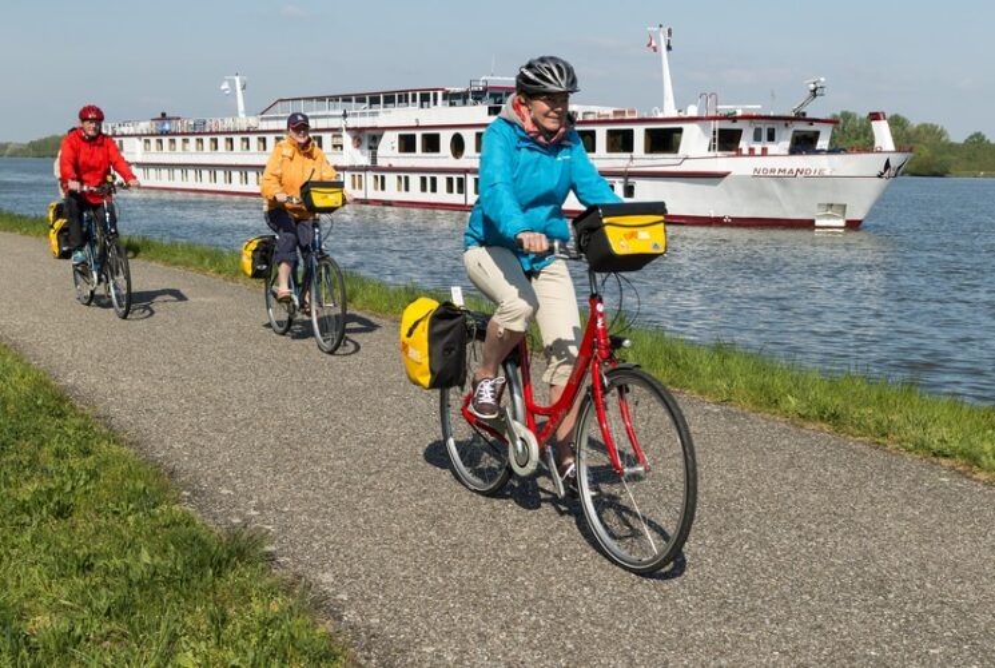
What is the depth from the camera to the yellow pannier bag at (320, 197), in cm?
848.4
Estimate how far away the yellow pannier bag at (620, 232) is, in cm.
379.1
